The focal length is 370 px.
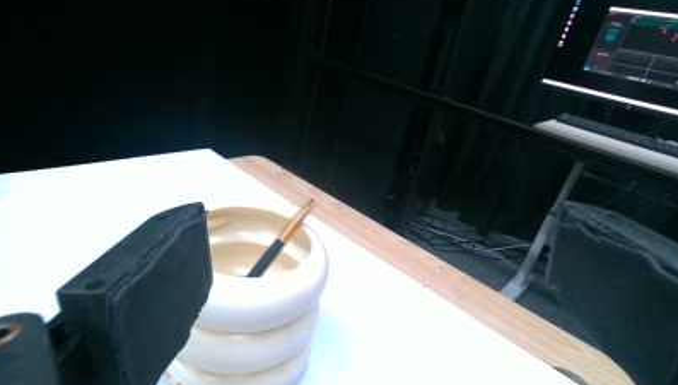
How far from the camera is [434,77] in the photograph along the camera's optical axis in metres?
1.471

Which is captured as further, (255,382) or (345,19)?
(345,19)

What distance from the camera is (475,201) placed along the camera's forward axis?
6.691 feet

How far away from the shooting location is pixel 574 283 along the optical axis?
0.079 meters

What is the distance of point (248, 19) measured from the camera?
4.176 feet

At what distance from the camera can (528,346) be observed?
1.185ft

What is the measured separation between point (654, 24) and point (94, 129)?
68.30 inches

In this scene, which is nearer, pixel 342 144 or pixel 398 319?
pixel 398 319

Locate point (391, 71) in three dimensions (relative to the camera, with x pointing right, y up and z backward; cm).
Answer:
(21.4, 48.8, -149.0)

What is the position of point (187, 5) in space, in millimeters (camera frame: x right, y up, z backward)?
(-459, 564, -1125)

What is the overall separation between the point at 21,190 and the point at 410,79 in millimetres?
1309

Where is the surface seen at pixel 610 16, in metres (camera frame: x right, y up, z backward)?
(0.903, 0.585, -1.212)

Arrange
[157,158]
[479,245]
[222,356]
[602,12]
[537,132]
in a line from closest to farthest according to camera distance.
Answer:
[222,356] → [157,158] → [537,132] → [602,12] → [479,245]

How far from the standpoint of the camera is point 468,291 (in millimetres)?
427

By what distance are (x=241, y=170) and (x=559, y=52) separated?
1305 mm

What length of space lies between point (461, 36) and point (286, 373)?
142.2 cm

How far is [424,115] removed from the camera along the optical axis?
153.4cm

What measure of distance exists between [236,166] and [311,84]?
36.06 inches

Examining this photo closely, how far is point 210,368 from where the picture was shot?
0.204 m

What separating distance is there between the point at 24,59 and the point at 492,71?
70.54 inches

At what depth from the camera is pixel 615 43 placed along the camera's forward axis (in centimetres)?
122.3

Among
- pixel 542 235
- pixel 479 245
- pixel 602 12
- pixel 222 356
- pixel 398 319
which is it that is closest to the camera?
pixel 222 356

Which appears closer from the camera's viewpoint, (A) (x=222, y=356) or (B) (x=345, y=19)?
(A) (x=222, y=356)
